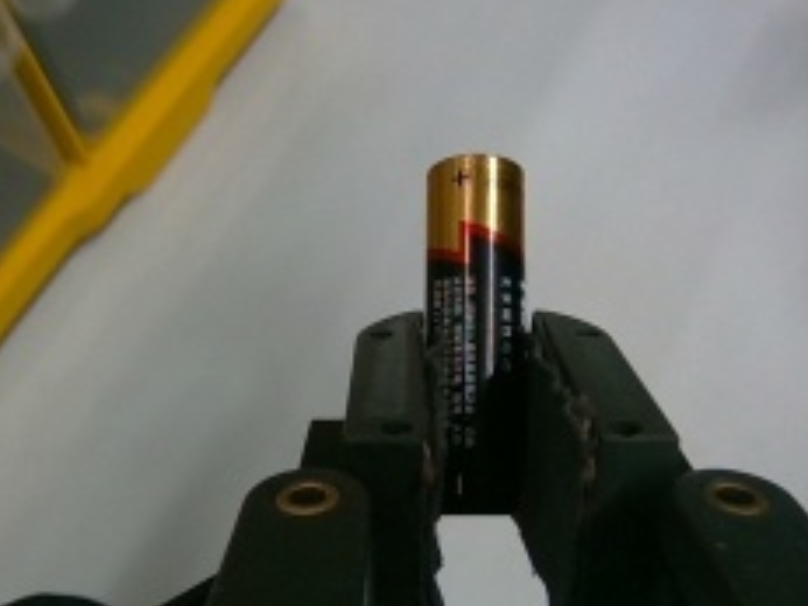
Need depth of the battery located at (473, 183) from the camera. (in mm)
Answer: 92 millimetres
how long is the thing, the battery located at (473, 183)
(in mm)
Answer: 35 millimetres
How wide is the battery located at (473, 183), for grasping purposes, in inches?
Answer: 0.5 inches
